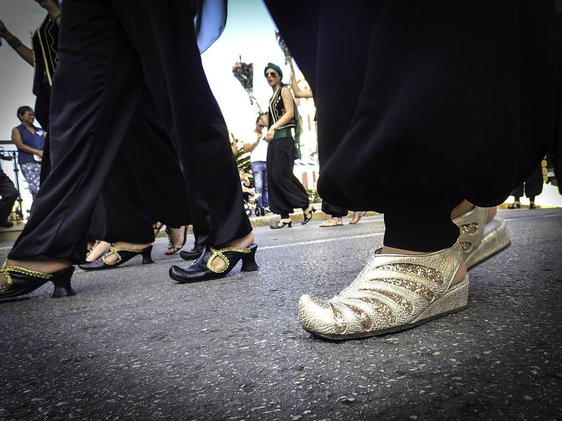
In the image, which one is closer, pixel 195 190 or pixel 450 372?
pixel 450 372

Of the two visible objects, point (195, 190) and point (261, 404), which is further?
point (195, 190)

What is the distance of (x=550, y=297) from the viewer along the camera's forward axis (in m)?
1.09

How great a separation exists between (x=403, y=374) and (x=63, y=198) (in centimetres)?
141

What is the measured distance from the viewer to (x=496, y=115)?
796 mm

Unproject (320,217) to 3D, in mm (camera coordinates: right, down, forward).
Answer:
(771, 141, 8695)

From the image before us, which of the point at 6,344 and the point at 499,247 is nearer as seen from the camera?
the point at 6,344

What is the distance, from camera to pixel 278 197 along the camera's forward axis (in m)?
6.59

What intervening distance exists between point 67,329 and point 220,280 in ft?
2.29

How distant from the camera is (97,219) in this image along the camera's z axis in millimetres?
2654

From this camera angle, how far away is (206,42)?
222 centimetres

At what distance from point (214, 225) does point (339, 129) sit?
3.14 feet

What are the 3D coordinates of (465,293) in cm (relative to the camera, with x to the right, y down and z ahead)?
(43, 19, 103)

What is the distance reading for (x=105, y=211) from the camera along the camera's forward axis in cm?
258

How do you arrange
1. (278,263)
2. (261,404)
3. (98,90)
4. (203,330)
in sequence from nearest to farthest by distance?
(261,404)
(203,330)
(98,90)
(278,263)

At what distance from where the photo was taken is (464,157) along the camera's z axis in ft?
2.64

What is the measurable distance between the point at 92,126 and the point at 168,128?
0.93 ft

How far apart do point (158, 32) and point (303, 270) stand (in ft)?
3.63

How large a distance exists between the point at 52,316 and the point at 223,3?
1.52 m

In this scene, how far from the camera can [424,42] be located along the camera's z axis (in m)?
0.80

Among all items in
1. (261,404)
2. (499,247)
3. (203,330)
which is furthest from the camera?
(499,247)

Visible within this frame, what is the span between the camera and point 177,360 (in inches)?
33.7

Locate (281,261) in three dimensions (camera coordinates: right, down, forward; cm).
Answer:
(0, 27, 233)
